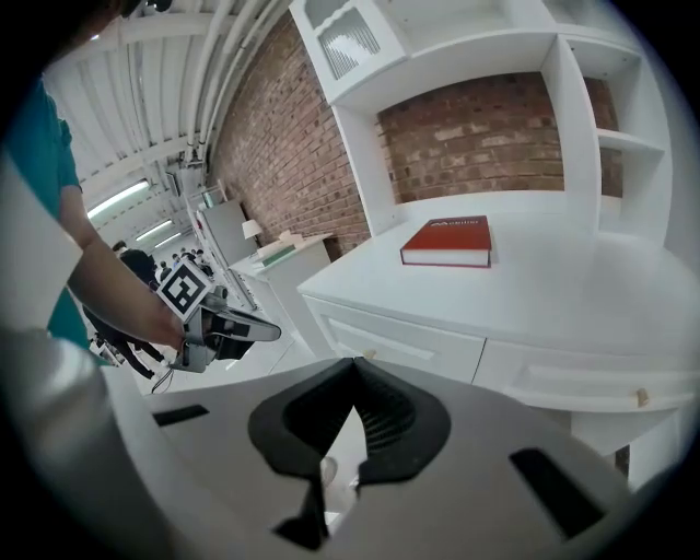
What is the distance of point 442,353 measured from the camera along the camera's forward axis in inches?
8.46

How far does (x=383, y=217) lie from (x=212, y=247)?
2.328 m

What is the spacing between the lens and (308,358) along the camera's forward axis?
117.7 cm

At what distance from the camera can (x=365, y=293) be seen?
0.290 meters

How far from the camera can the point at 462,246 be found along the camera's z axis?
0.868 ft

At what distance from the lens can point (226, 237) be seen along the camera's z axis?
69.43 inches

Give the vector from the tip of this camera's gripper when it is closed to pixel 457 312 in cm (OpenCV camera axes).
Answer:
(13.7, -1.2, 8.2)

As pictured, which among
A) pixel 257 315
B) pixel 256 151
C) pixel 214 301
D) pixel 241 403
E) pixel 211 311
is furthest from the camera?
pixel 257 315

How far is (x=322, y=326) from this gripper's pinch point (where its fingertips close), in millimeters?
340

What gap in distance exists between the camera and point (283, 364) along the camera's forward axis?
46.24 inches

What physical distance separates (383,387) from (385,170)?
792 millimetres

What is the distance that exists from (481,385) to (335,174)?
111.9 centimetres

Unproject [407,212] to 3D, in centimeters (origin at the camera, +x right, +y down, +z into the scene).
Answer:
(23.9, -30.7, 70.4)

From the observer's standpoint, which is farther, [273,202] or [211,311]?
[273,202]

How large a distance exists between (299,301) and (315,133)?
106.2cm

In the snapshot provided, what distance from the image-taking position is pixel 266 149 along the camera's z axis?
43.55 inches

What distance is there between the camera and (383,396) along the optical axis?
0.070 metres

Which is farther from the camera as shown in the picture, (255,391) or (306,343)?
(306,343)

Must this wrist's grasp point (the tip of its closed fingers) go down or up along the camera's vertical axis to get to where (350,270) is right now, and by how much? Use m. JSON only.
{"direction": "up", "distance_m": 0.076}

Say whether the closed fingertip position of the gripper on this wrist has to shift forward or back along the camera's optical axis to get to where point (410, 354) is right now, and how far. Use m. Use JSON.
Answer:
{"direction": "forward", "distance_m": 0.154}

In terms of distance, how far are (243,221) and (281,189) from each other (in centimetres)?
106.9

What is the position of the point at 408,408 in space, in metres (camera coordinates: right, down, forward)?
(0.021, 0.050, 0.053)

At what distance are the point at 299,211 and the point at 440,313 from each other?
1385 millimetres

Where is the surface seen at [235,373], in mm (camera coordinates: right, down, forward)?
(-1080, 847, 1194)

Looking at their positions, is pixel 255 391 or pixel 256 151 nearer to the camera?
pixel 255 391

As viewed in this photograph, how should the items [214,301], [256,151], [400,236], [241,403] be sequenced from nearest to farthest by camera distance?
1. [241,403]
2. [214,301]
3. [400,236]
4. [256,151]

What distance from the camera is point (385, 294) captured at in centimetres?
27.1
